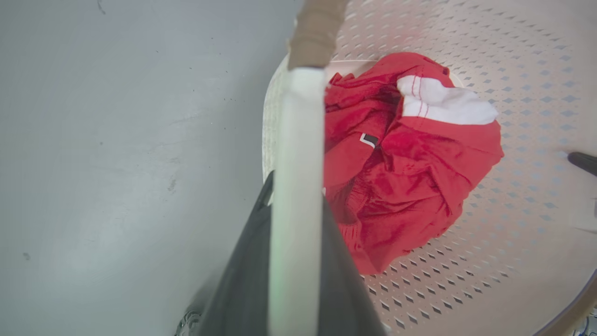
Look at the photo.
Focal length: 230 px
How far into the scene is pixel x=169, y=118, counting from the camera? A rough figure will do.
I'd say 14 inches.
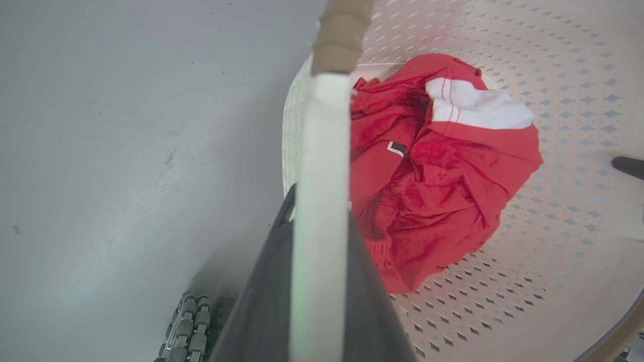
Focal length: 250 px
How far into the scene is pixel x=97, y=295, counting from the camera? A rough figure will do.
I'd say 14 inches.
